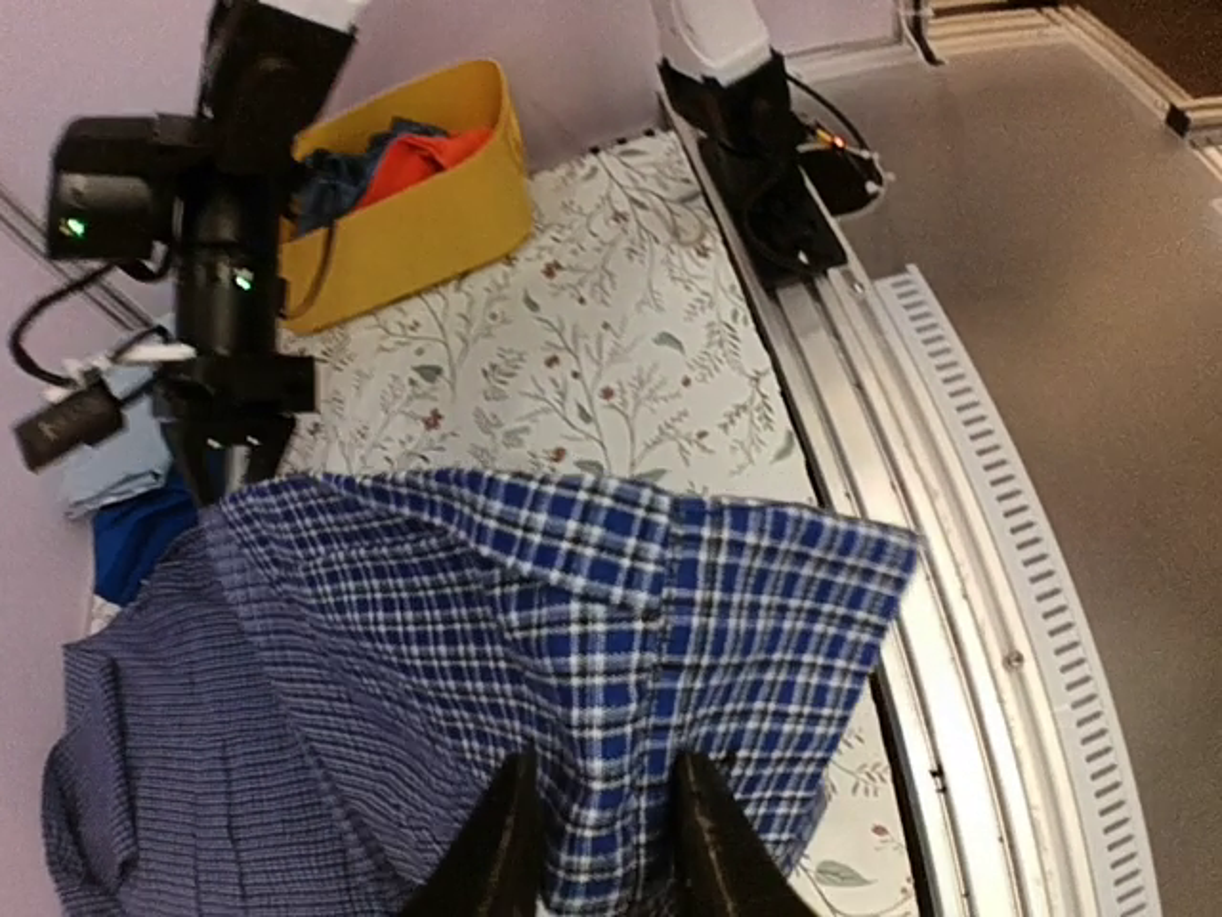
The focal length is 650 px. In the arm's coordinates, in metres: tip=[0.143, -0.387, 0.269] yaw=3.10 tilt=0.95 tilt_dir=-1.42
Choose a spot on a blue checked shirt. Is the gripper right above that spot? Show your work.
Blue checked shirt: at (291, 782)
Spot straight below the gripper: (607, 779)
Gap right in the image ≈ -0.302 m
Gap up in the image ≈ -0.029 m
Image right, in the arm's axes = (cos(yaw), sin(yaw)) = (cos(3.10), sin(3.10)) = (-0.999, 0.042)
Image up, in the arm's axes = (-sin(yaw), cos(yaw)) = (-0.042, -0.999)
Move = gap right × image right + gap up × image up = -0.302 × (-0.999, 0.042) + (-0.029) × (-0.042, -0.999) = (0.303, 0.016) m
Goal = tip + move = (0.143, -0.387) + (0.303, 0.016) = (0.446, -0.371) m
Distance to move = √(0.303² + 0.016²) = 0.303 m
Lined up (within 0.02 m)? 0.303 ≥ 0.02, so no
